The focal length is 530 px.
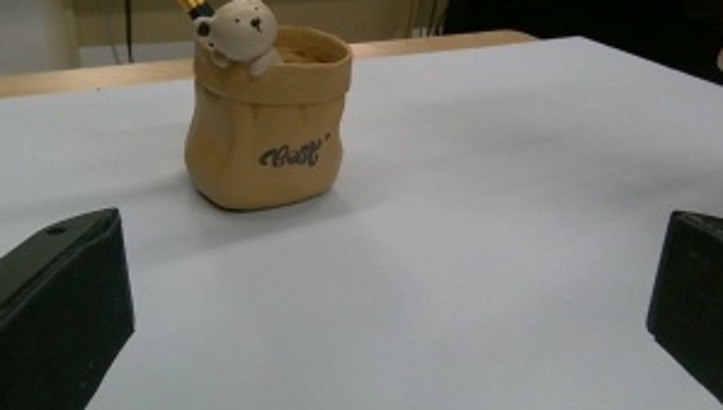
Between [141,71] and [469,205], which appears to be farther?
[141,71]

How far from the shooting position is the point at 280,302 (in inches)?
8.63

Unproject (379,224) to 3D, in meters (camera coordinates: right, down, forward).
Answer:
(0.009, 0.010, 0.278)

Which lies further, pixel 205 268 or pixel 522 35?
pixel 522 35

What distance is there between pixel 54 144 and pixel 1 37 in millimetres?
2648

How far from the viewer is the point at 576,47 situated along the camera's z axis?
645mm

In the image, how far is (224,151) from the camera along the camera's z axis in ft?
0.821

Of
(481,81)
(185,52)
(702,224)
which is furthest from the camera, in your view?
(185,52)

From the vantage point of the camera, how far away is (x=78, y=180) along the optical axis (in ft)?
0.898

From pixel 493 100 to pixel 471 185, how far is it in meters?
0.161

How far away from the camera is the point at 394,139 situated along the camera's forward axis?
0.368 m

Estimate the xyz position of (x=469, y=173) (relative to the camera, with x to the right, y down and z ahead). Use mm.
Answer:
(69, -20, 341)

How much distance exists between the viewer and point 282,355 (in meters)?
0.196

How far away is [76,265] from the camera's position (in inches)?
2.97

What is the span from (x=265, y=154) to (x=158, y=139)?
10.9 centimetres

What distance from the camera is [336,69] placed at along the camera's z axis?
9.85 inches

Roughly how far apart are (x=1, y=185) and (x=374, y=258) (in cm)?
19.5

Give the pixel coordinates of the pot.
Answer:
(268, 124)
